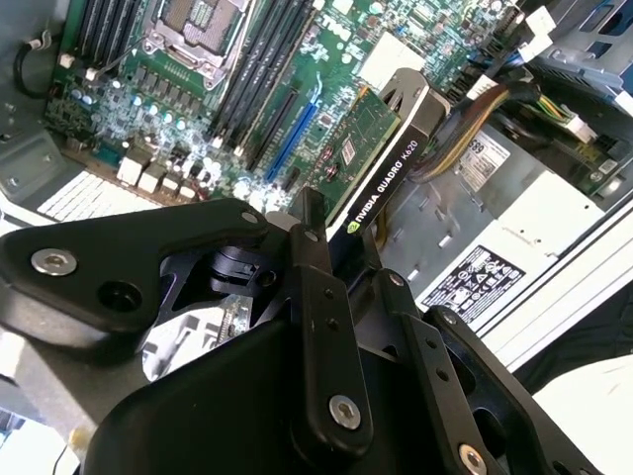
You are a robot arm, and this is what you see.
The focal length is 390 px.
From the motherboard at 198,119, how far is the gpu at 381,147 (mm)?
=> 282 millimeters
Give the depth of the gpu at 381,147 relative to the camera. In mm, please.
=> 127 millimeters
As seen in the photo, which lies farther from the camera: point 81,334 or the motherboard at 198,119?
=> the motherboard at 198,119
If I'm looking through this camera, how far away is point 439,207 (mm)?
=> 329 millimeters
Looking at this photo, what's the depth of point 131,127 (mm)?
=> 366 millimeters
I want to know how far point 588,183 is from the camera. In mm, please.
=> 285 millimeters
